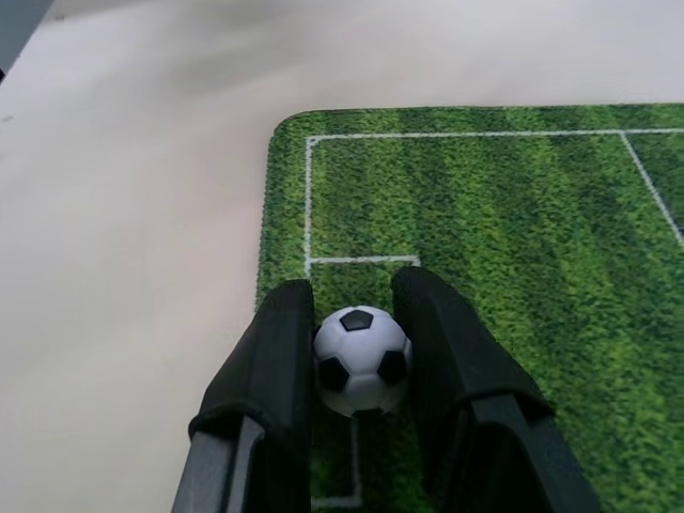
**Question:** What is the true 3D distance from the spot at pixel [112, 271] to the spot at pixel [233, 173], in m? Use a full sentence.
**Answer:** Going straight from the spot at pixel [112, 271] to the spot at pixel [233, 173] covers 0.046 m.

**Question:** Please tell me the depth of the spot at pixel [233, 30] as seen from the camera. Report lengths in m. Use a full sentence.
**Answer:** The camera sees the spot at pixel [233, 30] at a depth of 0.186 m.

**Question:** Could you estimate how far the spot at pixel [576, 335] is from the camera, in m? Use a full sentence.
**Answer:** The camera sees the spot at pixel [576, 335] at a depth of 0.099 m.

